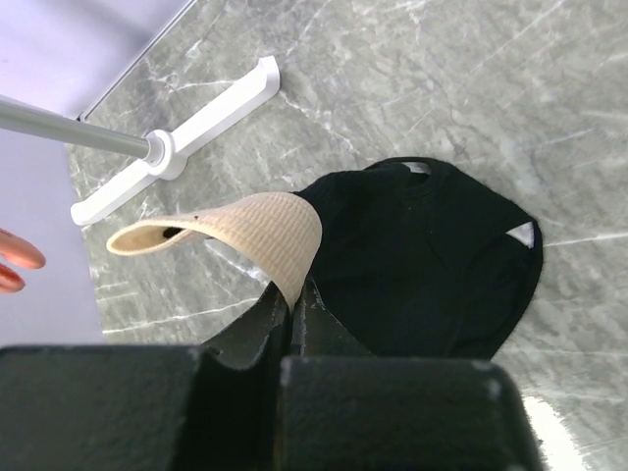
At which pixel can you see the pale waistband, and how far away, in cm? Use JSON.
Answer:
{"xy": [245, 231], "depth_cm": 11.6}

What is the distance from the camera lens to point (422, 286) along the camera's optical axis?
0.290m

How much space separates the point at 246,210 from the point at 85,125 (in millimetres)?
345

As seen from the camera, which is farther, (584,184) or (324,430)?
(584,184)

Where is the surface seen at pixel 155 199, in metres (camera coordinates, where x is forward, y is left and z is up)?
(0.498, 0.204, 0.050)

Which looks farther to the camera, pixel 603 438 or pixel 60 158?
pixel 60 158

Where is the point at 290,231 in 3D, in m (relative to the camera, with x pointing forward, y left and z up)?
(0.125, 0.007, 0.002)

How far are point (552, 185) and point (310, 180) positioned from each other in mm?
208

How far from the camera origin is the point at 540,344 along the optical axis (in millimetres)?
274

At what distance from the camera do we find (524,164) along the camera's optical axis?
11.44 inches

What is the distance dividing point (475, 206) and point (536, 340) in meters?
0.106

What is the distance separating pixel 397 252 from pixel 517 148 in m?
0.123

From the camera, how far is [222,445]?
1.86 inches

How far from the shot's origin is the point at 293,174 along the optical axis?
39.4cm

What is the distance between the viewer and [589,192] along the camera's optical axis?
269 millimetres

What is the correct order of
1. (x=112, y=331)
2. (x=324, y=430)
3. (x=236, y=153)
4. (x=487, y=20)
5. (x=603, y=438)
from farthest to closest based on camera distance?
(x=112, y=331) → (x=236, y=153) → (x=487, y=20) → (x=603, y=438) → (x=324, y=430)

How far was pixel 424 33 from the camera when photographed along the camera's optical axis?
13.41 inches

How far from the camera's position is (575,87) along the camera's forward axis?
0.915ft
